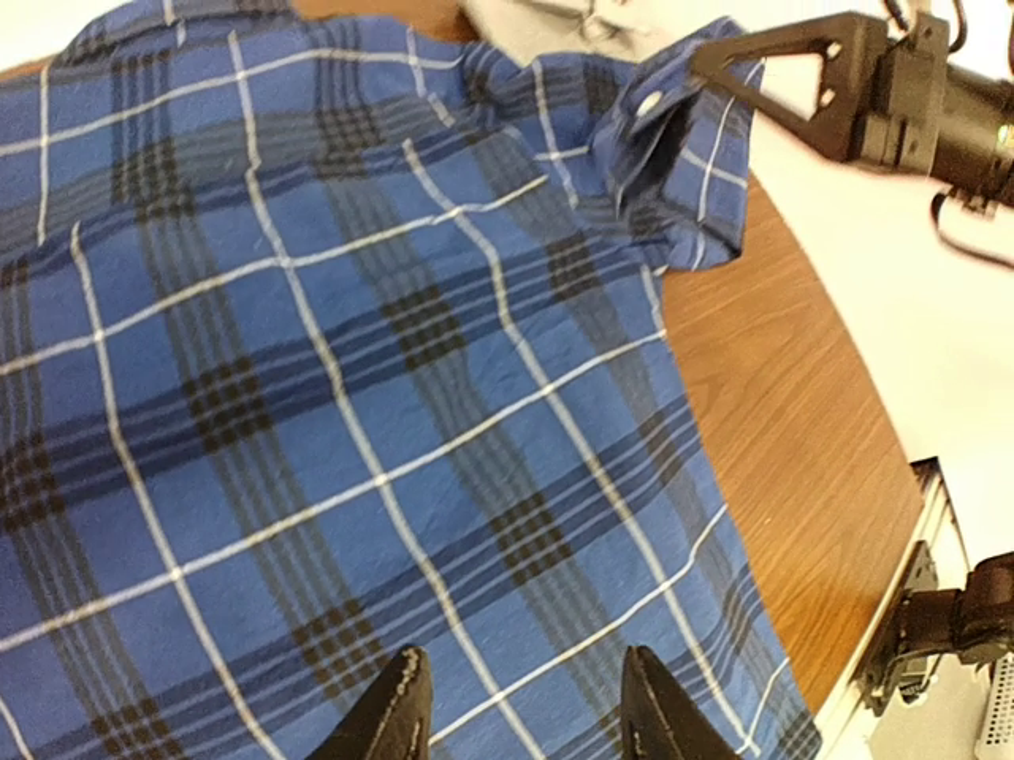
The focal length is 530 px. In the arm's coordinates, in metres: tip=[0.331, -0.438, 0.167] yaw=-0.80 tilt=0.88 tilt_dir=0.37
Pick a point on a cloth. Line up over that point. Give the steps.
Cloth: pixel (343, 399)
Going straight down, the gripper lands at: (381, 618)
Gap right in the picture ≈ -0.027 m
Gap up in the picture ≈ 0.100 m
Picture right, in the arm's axes = (cos(yaw), sin(yaw)) = (cos(-0.80), sin(-0.80)) = (0.697, -0.717)
Picture up, in the arm's axes = (-sin(yaw), cos(yaw)) = (0.717, 0.697)
Move = gap right · picture right + gap up · picture up = -0.027 · (0.697, -0.717) + 0.100 · (0.717, 0.697) = (0.053, 0.089) m
Target = tip + move = (0.331, -0.438) + (0.053, 0.089) = (0.384, -0.349) m
Distance to move = √(0.053² + 0.089²) = 0.104 m
Lined up to begin with (within 0.02 m)? 0.104 ≥ 0.02, so no
